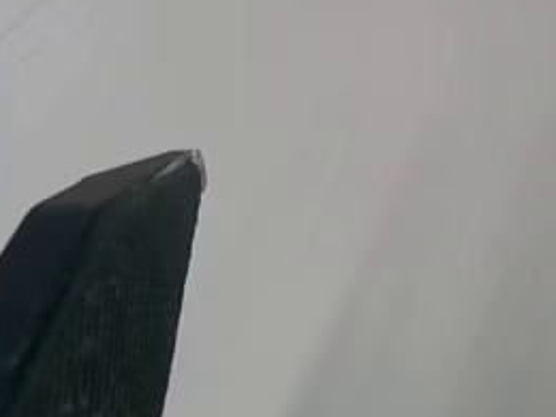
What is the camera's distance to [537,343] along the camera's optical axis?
217 mm

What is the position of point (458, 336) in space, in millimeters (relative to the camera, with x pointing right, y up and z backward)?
(48, -34, -227)

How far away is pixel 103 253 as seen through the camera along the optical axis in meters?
0.077

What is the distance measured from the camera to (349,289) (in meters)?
0.246

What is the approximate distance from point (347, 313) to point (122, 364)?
0.536 ft

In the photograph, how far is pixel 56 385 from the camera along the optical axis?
70 millimetres

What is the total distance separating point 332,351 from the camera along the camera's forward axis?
235 mm

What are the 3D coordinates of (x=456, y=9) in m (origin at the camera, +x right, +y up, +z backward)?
(0.067, 0.075, -0.308)

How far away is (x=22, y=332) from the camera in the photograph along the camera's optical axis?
6.8 cm

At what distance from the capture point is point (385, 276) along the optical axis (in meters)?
0.245

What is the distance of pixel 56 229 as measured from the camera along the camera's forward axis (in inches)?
3.09

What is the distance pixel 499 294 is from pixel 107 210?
169 millimetres

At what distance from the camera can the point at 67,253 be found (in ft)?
0.245

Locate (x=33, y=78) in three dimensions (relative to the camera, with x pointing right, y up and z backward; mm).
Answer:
(-96, 53, -352)
